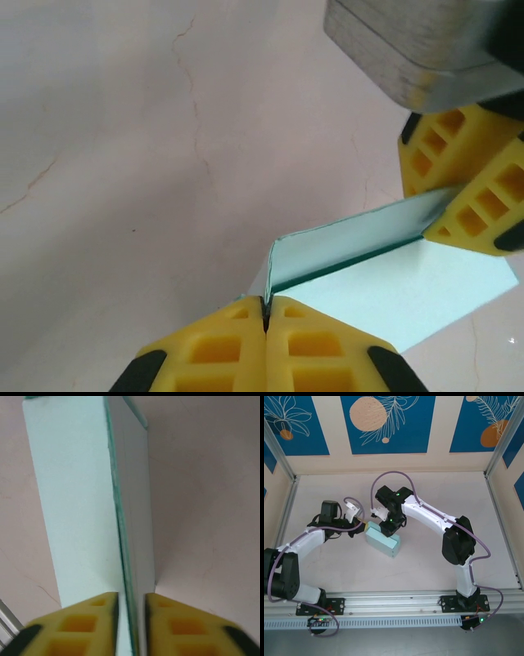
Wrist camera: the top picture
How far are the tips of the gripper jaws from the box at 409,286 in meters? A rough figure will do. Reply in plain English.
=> Estimated at 0.07 m.
